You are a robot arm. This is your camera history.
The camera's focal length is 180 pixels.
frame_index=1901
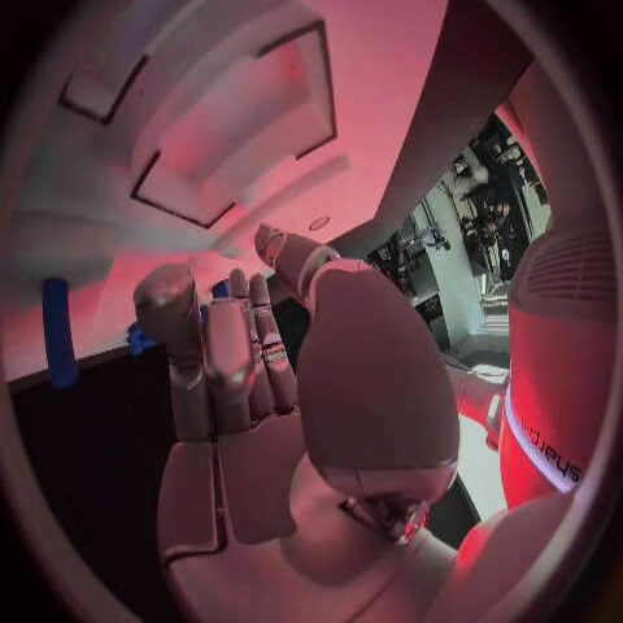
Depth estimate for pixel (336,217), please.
around 181 mm

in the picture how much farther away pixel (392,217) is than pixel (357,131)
around 219 mm

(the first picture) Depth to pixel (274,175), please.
around 88 mm

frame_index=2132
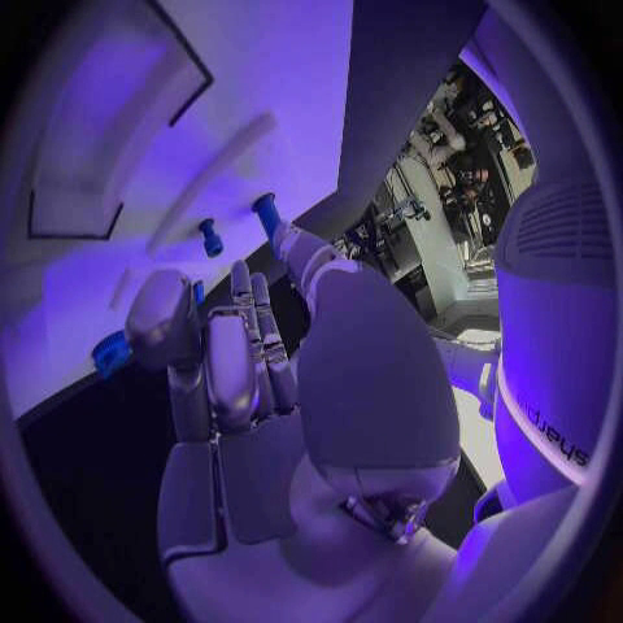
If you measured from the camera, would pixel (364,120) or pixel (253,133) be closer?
pixel (253,133)

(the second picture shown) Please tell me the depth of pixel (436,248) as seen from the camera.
around 2365 mm

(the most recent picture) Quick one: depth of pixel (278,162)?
around 107 mm

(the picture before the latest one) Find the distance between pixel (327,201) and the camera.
around 137 mm

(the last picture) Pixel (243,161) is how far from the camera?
around 84 mm

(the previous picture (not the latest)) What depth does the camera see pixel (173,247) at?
around 91 mm

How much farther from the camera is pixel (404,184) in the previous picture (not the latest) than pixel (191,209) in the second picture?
90 mm

